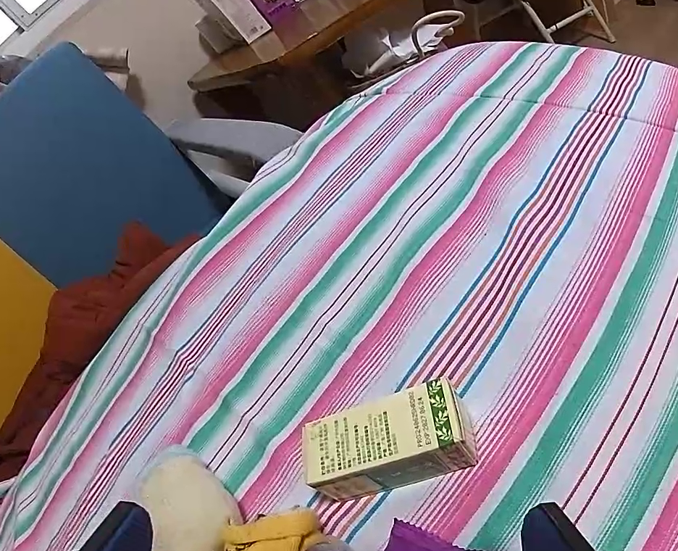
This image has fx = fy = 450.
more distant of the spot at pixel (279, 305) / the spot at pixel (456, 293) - The spot at pixel (279, 305)
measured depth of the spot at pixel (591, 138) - 276 mm
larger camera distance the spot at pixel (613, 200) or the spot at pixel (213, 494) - The spot at pixel (613, 200)
